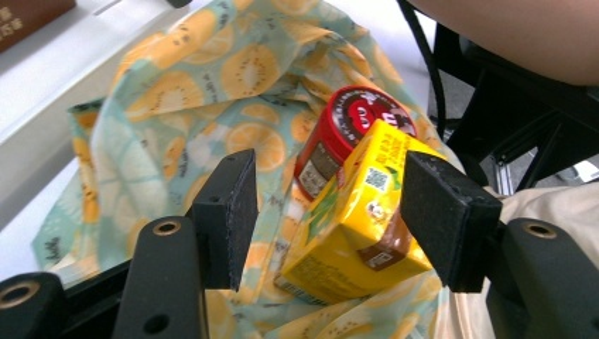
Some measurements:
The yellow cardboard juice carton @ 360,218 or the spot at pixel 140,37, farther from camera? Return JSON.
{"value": "spot at pixel 140,37"}
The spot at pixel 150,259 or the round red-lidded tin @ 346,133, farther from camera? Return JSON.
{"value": "round red-lidded tin @ 346,133"}
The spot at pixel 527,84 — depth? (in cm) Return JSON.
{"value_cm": 34.4}
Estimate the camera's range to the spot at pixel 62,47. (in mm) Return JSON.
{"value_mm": 242}
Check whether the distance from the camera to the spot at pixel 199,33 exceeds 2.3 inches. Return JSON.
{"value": true}
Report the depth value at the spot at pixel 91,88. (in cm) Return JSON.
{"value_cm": 20.3}
